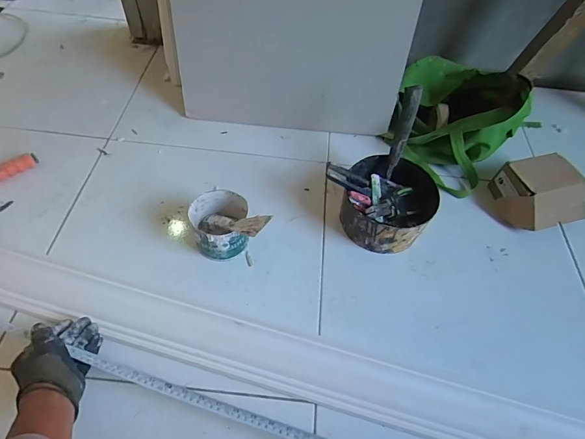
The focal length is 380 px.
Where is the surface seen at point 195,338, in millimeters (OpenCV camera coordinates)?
(-155, 191, 600)

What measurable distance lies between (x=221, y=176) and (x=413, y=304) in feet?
1.535

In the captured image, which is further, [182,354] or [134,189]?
[134,189]

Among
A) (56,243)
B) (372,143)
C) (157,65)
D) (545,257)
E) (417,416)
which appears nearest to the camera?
(417,416)

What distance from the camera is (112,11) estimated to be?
119.1 cm

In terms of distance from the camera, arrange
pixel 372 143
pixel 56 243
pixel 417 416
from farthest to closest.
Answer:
pixel 372 143 → pixel 56 243 → pixel 417 416

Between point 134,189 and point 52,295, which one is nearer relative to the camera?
point 52,295

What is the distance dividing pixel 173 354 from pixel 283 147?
1.633ft

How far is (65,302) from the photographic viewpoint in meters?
0.619

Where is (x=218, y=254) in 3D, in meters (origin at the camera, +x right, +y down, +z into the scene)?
(-0.131, 0.062, 0.668)

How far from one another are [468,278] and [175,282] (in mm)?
553

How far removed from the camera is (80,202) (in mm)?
754

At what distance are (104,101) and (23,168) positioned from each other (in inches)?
9.94

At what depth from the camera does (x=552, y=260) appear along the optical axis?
2.497 feet

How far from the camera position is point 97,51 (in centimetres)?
106.2

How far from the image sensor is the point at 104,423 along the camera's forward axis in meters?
0.529

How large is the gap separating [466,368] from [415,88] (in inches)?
19.09

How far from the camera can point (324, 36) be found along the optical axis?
2.649ft

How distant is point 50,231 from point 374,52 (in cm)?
74.2

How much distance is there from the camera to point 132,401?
21.61 inches

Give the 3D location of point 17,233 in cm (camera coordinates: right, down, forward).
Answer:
(-51.4, 2.6, 70.2)

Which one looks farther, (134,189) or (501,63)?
(501,63)

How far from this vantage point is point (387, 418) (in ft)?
1.845
